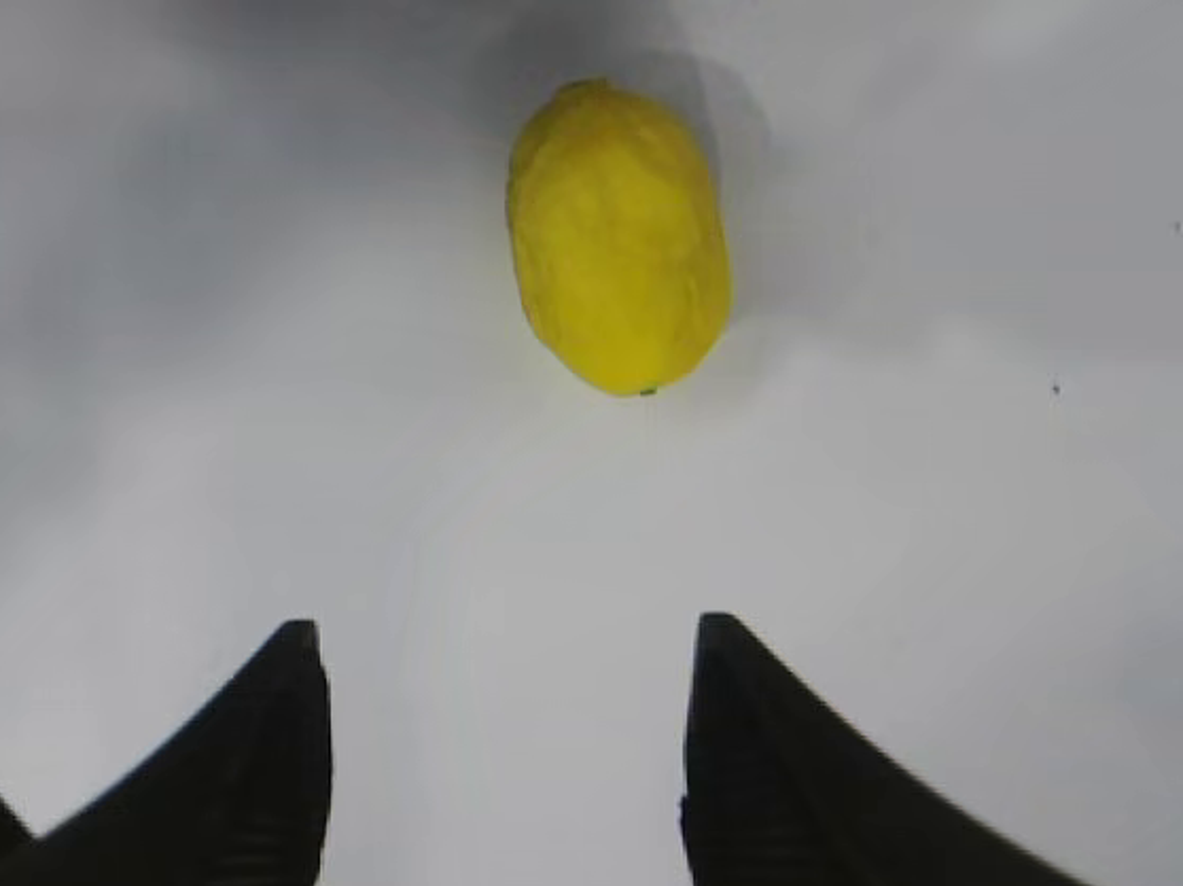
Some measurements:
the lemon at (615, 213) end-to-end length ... 7.3 cm.
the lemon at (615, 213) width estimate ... 4.7 cm.
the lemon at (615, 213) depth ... 22.1 cm.
